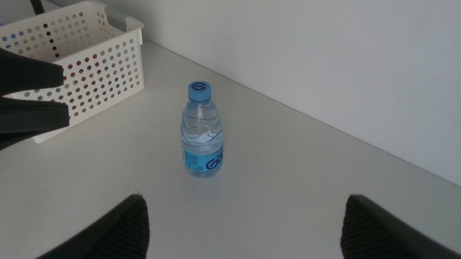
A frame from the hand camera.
the bottle horizontal offset from tool tip - left 49 millimeters
hand lateral shift for the blue cap - left 52 millimeters
the bottle approach depth from the fingertips - 337 millimeters
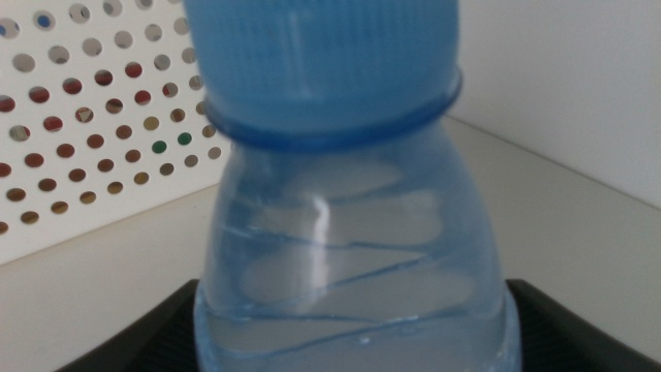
the blue cap horizontal offset from tool tip - left 12 millimeters
the blue cap approach depth from the fingertips - 267 millimeters
